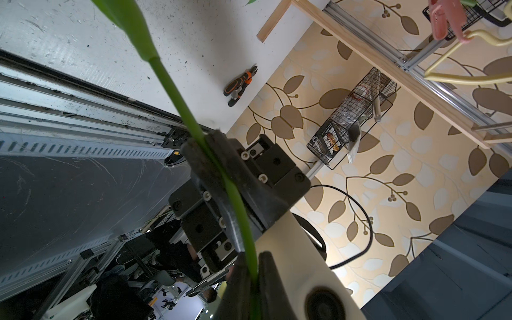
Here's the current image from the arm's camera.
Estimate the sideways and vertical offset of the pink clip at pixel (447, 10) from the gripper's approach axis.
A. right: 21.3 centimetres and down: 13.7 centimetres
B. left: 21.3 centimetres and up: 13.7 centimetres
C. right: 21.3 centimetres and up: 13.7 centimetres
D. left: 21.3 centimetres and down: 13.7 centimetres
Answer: C.
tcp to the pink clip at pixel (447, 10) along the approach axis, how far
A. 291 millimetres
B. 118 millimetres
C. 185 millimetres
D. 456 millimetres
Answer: C.
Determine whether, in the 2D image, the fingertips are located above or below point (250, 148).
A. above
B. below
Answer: B.
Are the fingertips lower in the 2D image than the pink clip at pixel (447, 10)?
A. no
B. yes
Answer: B.
